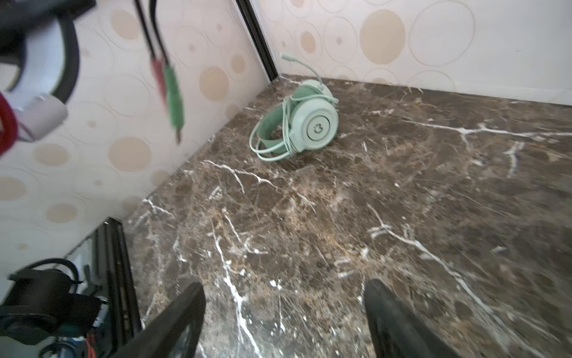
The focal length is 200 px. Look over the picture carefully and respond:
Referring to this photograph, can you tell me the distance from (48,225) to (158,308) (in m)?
0.46

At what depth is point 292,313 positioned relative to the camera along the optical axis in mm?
283

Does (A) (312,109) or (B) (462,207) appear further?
(A) (312,109)

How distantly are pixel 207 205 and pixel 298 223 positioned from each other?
0.24 metres

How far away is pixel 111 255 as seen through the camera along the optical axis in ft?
1.68

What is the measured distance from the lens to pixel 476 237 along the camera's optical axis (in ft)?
0.84

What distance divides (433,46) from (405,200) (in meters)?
0.30

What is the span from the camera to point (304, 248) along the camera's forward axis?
332mm

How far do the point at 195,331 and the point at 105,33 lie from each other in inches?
27.09

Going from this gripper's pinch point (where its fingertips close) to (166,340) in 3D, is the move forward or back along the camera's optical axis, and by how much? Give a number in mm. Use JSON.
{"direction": "back", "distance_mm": 29}

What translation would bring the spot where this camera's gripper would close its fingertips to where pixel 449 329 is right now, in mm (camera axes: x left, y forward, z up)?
(-179, 123, -105)

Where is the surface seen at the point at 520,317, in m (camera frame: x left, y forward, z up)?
(-0.239, 0.204, -0.134)

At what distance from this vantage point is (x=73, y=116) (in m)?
0.50

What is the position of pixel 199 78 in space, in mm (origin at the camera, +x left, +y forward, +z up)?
(281, 654, 301)

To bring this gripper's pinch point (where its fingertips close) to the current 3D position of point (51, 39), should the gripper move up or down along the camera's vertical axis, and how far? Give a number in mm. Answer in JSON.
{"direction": "up", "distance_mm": 140}

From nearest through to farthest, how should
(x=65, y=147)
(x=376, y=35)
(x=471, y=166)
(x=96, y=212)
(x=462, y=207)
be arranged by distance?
(x=462, y=207) < (x=471, y=166) < (x=376, y=35) < (x=65, y=147) < (x=96, y=212)

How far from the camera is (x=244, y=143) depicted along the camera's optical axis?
58.5 centimetres

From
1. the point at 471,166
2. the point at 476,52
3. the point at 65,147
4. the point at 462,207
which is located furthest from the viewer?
the point at 65,147

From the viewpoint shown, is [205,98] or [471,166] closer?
[471,166]

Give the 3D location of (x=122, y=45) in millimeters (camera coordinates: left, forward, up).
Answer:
(420, 513, 315)

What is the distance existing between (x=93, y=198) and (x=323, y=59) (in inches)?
30.66

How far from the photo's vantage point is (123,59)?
1.718 feet

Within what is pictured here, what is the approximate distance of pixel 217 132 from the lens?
68.6 cm

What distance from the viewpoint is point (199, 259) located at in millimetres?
401

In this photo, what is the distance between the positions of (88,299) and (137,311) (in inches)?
3.94

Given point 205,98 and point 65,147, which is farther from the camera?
point 205,98

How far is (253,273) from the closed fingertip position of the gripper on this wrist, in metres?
0.27
